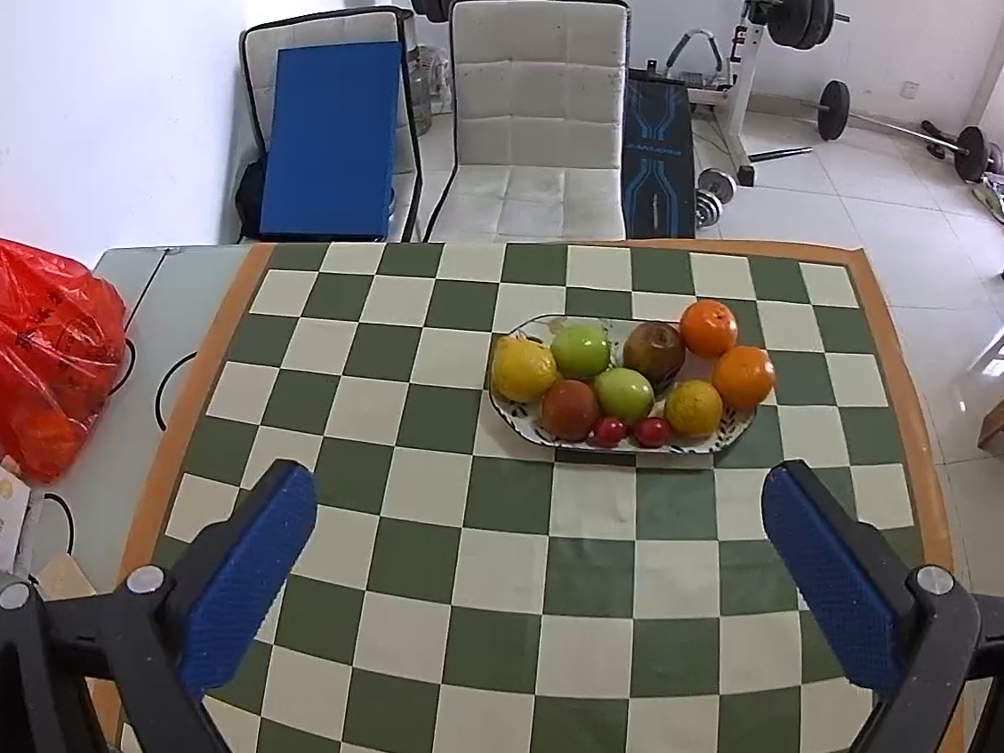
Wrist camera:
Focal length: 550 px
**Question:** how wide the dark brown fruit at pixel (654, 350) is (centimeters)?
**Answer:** 6.3 centimeters.

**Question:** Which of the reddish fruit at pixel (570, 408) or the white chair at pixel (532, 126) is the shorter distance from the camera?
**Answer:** The reddish fruit.

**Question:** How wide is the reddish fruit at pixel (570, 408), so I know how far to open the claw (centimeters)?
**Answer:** 5.2 centimeters.

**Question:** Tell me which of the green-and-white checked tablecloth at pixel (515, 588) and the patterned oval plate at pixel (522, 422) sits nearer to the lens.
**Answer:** The green-and-white checked tablecloth.

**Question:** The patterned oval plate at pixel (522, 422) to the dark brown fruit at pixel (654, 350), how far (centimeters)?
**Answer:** 14.7 centimeters.

